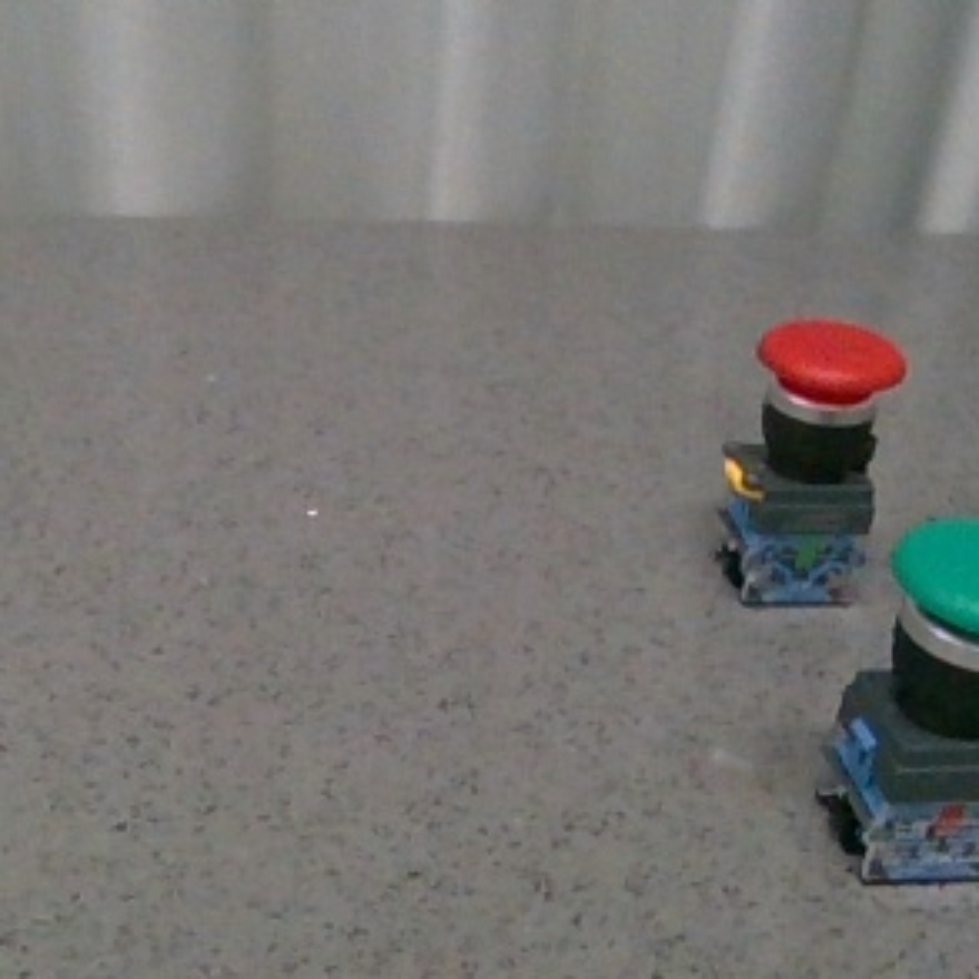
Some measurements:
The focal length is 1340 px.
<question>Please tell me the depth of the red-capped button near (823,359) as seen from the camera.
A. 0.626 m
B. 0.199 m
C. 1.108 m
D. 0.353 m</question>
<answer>D</answer>
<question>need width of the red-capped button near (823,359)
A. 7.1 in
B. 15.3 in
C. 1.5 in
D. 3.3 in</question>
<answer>C</answer>
